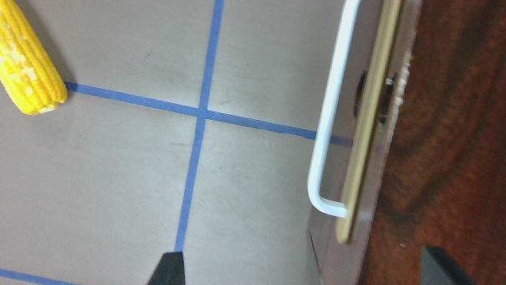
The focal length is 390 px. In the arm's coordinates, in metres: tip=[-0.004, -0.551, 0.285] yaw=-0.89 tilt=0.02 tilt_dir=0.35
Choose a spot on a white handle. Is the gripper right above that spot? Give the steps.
White handle: at (334, 101)
Going straight down, the gripper lands at: (281, 146)
Error right in the picture: about 0.039 m
Error up in the picture: about 0.057 m
Picture right, in the arm's axes = (cos(yaw), sin(yaw)) = (cos(-0.89), sin(-0.89)) = (0.629, -0.777)
Picture up, in the arm's axes = (-sin(yaw), cos(yaw)) = (0.777, 0.629)
Move = error right * picture right + error up * picture up = 0.039 * (0.629, -0.777) + 0.057 * (0.777, 0.629) = (0.069, 0.006) m
Target = tip + move = (-0.004, -0.551) + (0.069, 0.006) = (0.065, -0.545) m
Length of the move = sqrt(0.069^2 + 0.006^2) = 0.069 m
Lined up (within 0.02 m)? 0.069 >= 0.02, so no
